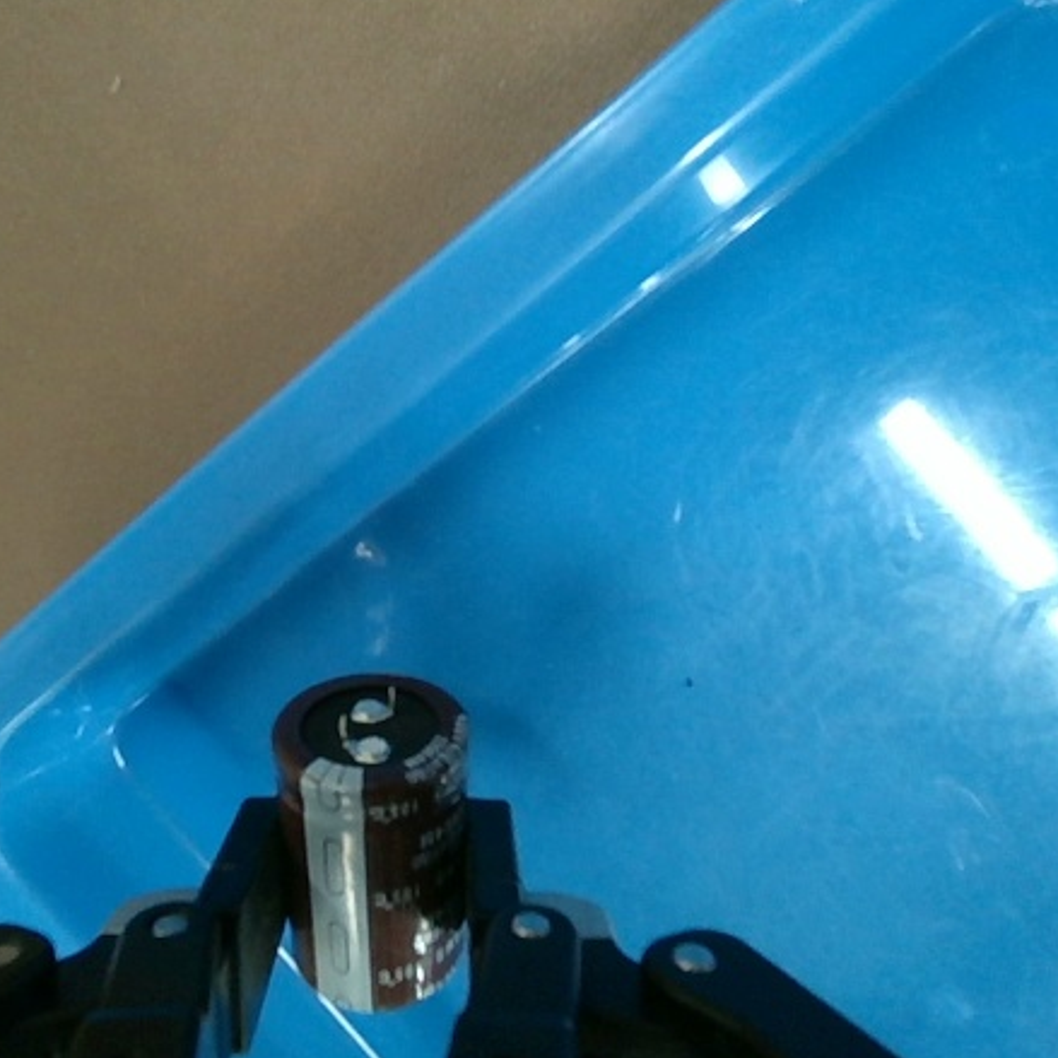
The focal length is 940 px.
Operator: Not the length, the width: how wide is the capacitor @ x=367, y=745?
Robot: 26 millimeters
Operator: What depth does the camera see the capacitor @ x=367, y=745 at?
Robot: 135 millimeters
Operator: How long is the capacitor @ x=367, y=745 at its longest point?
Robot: 50 millimeters
